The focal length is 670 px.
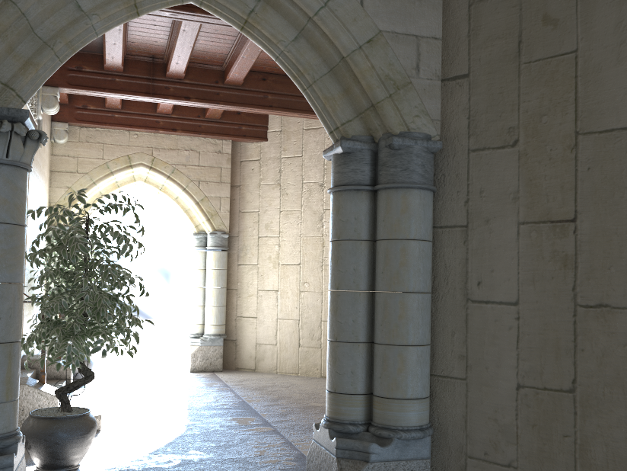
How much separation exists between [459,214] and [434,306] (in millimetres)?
439

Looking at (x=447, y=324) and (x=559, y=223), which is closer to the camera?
(x=559, y=223)

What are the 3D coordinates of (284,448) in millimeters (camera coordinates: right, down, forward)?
(-195, 1413, 4432)

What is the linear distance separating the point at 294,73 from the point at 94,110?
18.6 feet

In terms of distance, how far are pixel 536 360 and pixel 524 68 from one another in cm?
122

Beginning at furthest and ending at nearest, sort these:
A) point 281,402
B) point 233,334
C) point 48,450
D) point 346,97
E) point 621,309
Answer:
point 233,334 > point 281,402 > point 48,450 > point 346,97 > point 621,309

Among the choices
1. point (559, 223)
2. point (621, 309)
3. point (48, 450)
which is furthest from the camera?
point (48, 450)

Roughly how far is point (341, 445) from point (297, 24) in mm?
1858

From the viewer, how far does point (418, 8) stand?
3.07m

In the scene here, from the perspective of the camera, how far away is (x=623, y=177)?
2.53m

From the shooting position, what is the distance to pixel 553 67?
9.08 ft

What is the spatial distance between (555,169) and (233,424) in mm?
3425

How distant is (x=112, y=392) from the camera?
6633 millimetres

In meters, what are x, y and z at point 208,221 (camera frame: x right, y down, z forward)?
(-1.31, -0.17, 8.55)

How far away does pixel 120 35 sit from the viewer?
580 centimetres

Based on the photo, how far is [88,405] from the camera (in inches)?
208

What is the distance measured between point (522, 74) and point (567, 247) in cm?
77

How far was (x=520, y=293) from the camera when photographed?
2791mm

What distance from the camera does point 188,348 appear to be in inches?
339

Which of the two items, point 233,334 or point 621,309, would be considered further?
point 233,334

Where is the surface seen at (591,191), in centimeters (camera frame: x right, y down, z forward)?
(109, -17, 261)

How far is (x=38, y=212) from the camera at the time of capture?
3.87 metres

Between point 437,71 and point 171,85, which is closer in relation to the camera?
point 437,71
